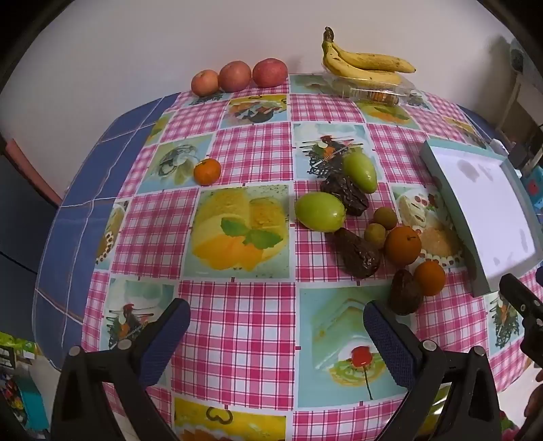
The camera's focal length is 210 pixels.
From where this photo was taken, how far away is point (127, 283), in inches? 8.2 inches.
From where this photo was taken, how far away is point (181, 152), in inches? 11.7 inches.
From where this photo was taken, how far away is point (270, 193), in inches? 9.5 inches.
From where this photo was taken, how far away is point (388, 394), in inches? 5.2 inches.
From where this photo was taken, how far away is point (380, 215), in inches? 7.7 inches.
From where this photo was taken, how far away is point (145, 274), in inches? 8.3 inches.
